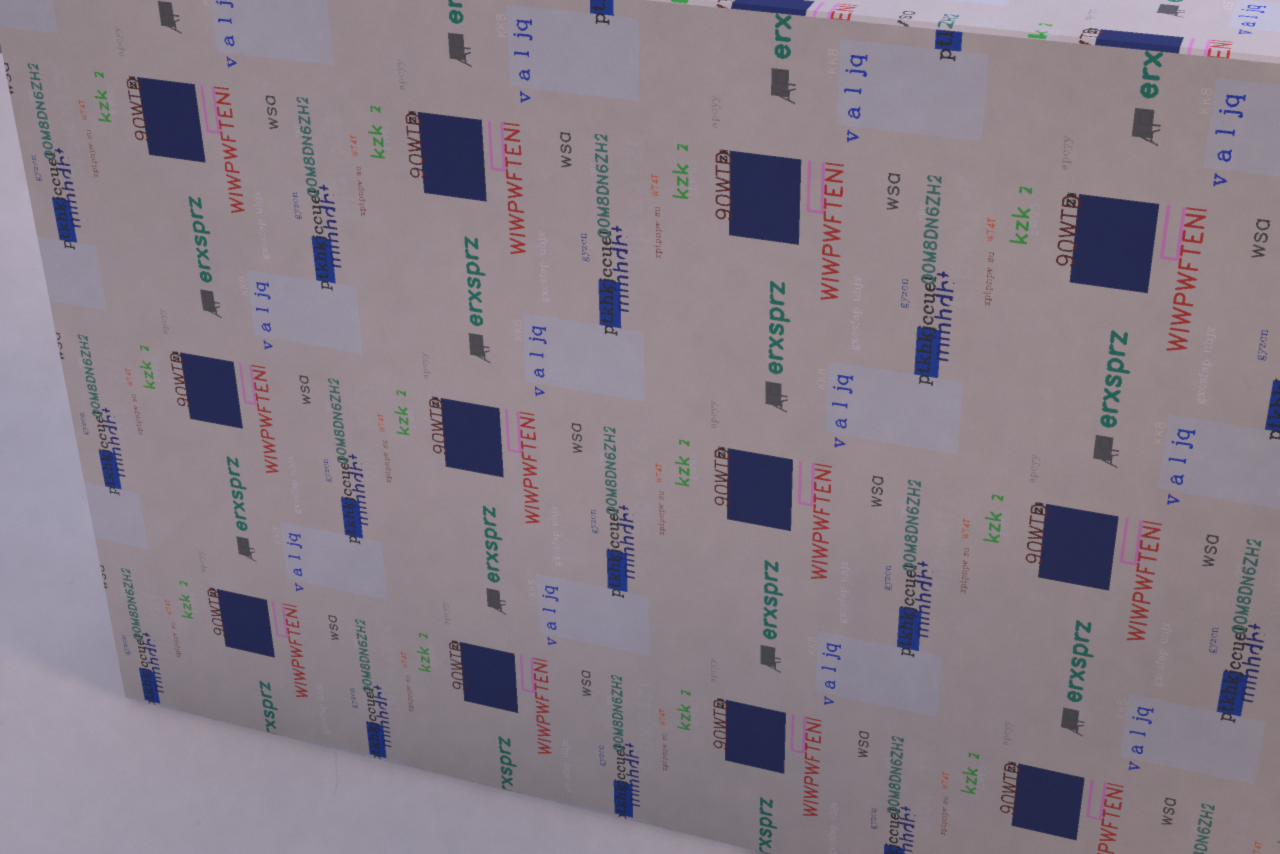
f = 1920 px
In terms of distance to the camera, between point (956,763) and point (1264,391) the larger belongs to point (956,763).
In terms of distance to the camera, between point (1071,792) and point (131,619) the larger belongs to point (131,619).
In terms of distance to the camera, between point (639,119) and point (717,690) the larger belongs to point (717,690).
The estimated depth of point (38,286) from the camera is 654mm.
Measured point to point, point (717,690) and point (956,763) are 50mm apart.
